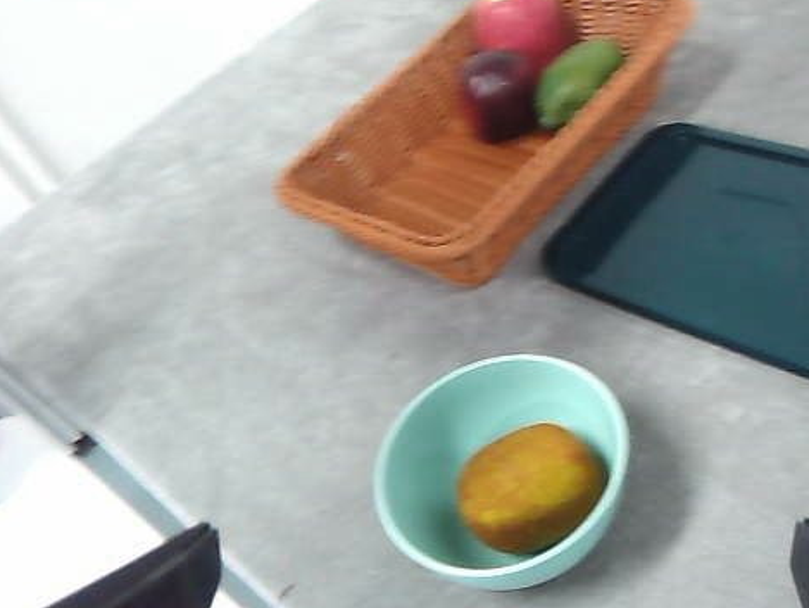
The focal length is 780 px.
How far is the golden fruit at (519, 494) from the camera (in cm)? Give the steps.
True size ≈ 6.8 cm
Edges: (472, 530), (587, 444)
Size in pixels = √((587 - 472)² + (530 - 444)²) = 144 px
Depth = focal length · true size / size in pixels = 780 · 6.8 / 144 = 36.8 cm
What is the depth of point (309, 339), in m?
0.531
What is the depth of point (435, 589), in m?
0.391
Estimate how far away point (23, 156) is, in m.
1.322
